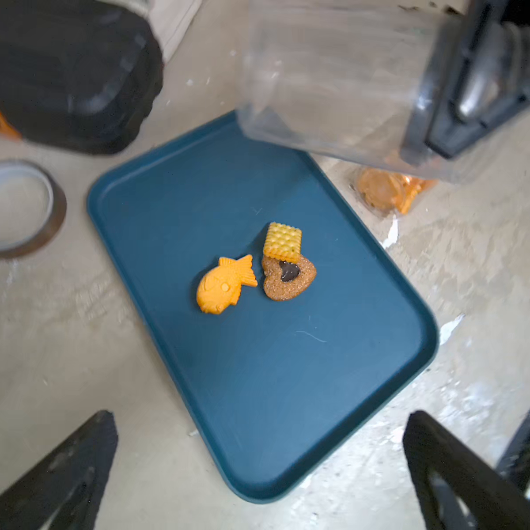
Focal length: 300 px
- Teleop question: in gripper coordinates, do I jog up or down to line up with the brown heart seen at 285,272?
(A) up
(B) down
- (B)
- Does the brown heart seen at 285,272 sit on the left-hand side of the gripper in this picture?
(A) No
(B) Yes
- (A)
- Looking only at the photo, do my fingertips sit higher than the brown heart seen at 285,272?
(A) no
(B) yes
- (A)
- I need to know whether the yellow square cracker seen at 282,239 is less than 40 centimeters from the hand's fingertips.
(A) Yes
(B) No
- (A)
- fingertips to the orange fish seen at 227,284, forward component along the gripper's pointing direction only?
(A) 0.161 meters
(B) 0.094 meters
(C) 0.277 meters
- (A)
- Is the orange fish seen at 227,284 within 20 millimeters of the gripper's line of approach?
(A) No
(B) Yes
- (A)
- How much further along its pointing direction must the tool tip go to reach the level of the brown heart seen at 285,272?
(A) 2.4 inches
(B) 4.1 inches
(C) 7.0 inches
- (C)
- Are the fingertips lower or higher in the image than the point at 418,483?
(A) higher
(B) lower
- (A)
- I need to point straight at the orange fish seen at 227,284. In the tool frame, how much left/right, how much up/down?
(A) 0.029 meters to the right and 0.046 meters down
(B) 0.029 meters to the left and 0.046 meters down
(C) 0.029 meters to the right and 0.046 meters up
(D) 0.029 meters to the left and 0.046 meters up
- (B)
